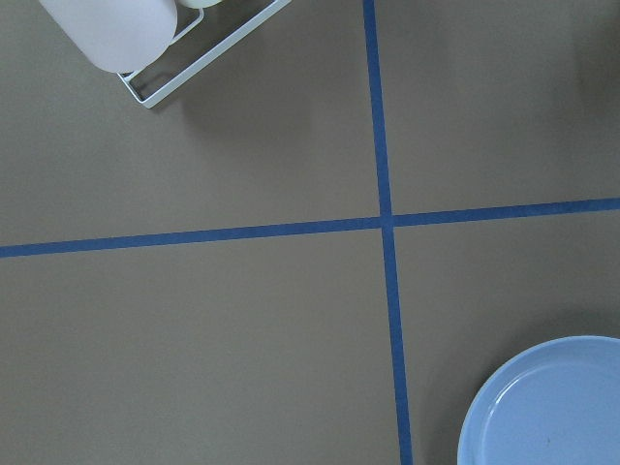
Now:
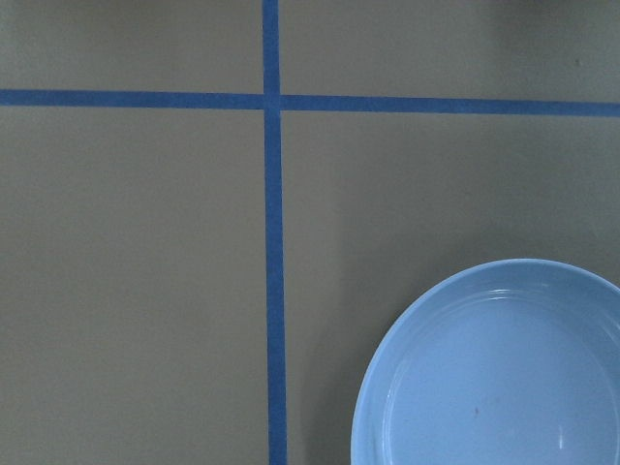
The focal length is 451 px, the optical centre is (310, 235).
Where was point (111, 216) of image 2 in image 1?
[286, 309]
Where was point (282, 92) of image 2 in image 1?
[393, 213]
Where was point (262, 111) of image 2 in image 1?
[379, 229]
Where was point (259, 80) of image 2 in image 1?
[376, 207]
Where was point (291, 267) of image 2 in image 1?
[408, 340]
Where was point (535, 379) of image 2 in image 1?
[597, 418]
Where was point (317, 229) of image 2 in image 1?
[425, 311]
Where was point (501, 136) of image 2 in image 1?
[567, 231]
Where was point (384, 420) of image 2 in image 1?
[480, 446]
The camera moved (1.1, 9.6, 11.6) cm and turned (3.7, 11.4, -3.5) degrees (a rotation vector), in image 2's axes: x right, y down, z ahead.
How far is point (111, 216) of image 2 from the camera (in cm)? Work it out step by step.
In image 1: (286, 309)
Lens distortion: small
Corrected for the turn = (286, 309) rotated by (-3.7, -11.4, 3.5) degrees = (187, 338)
Disparity in y = 338 - 216 = 122 px
Pixels from centre = 338 - 235 = 103 px
Depth = (focal length × move down - pixels from centre × move ahead) / disparity = (451 × 9.6 - 103 × 11.6) / 122 = (4329.6 - 1194.8) / 122 = 3134.8 / 122 = 25.7 cm
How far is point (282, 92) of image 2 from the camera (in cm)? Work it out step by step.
In image 1: (393, 213)
Lens distortion: small
Corrected for the turn = (393, 213) rotated by (-3.7, -11.4, 3.5) degrees = (303, 245)
Disparity in y = 245 - 92 = 153 px
Pixels from centre = 245 - 235 = 10 px
Depth = (focal length × move down - pixels from centre × move ahead) / disparity = (451 × 9.6 - 10 × 11.6) / 153 = (4329.6 - 116) / 153 = 4213.6 / 153 = 27.5 cm
